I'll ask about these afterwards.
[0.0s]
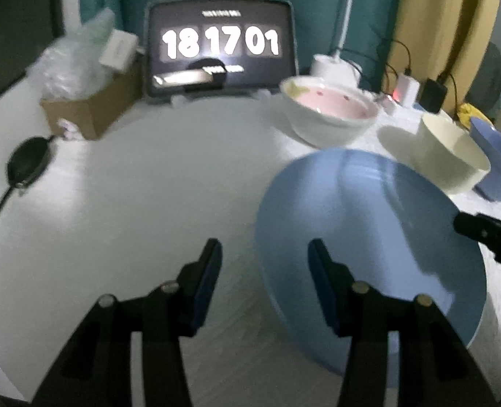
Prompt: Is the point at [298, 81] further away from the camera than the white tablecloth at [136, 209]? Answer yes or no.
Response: Yes.

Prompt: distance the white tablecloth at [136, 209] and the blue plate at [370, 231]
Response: About 0.199 metres.

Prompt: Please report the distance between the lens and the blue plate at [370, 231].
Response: About 0.162 metres.

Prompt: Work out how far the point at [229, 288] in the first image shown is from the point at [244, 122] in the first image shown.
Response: About 0.209 metres.

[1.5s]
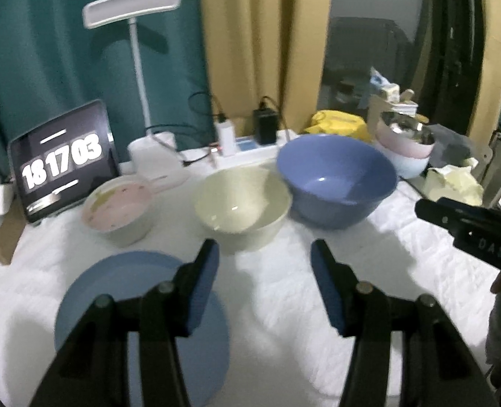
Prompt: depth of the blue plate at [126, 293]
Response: About 0.217 metres.

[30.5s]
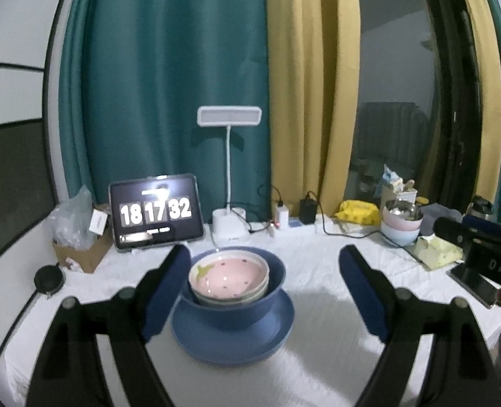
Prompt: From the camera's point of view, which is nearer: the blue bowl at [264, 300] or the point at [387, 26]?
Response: The blue bowl at [264, 300].

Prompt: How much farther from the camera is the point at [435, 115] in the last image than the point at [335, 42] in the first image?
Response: 0.662 metres.

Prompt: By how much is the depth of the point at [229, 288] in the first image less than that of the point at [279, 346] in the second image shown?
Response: 0.043 metres.

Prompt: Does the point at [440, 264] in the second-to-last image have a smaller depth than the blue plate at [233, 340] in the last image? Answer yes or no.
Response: Yes.

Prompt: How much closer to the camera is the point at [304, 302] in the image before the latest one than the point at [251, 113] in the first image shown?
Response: 0.070 metres.

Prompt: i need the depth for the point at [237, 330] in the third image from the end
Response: About 0.125 metres.

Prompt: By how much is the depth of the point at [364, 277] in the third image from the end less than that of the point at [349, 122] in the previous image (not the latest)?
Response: 0.287 metres.

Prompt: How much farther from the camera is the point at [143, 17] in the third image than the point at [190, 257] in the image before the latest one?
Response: 0.130 metres.

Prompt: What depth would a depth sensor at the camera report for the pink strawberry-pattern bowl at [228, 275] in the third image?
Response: About 0.373 metres.

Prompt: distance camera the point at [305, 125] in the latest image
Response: About 0.601 metres.

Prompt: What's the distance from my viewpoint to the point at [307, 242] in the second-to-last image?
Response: About 0.286 metres.

